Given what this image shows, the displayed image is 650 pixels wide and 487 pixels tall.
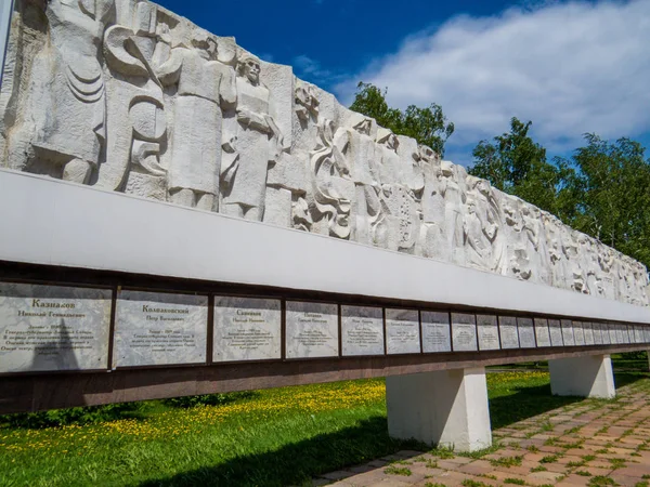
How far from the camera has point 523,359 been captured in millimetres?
6387

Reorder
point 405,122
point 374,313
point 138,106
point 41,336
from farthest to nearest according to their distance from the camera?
point 405,122 → point 374,313 → point 138,106 → point 41,336

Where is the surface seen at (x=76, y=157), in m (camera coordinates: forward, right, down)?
(2.80, -1.39, -0.48)

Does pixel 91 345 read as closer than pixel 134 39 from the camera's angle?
Yes

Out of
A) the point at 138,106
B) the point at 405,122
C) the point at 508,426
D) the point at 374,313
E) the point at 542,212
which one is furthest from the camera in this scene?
the point at 405,122

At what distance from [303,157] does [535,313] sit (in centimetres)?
417

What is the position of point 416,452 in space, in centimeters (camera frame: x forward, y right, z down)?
(562, 103, 235)

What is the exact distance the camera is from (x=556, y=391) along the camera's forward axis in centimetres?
1040

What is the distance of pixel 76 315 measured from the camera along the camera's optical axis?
2506mm

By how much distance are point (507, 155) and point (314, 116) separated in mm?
19033

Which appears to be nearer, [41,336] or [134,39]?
[41,336]

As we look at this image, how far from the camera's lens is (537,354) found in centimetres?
672

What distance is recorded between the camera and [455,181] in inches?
257

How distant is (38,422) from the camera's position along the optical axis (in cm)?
768

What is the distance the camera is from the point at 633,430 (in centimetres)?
667

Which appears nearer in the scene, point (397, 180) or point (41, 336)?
point (41, 336)

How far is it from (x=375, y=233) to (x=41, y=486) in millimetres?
3700

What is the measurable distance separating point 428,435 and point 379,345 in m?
2.25

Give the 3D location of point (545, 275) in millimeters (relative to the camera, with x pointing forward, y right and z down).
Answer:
(8555, 3762, 545)

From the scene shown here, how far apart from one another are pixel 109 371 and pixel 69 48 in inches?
72.3

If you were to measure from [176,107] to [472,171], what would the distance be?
19680 millimetres

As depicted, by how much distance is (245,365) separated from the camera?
10.6 feet

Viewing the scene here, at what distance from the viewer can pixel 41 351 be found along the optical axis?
7.72ft
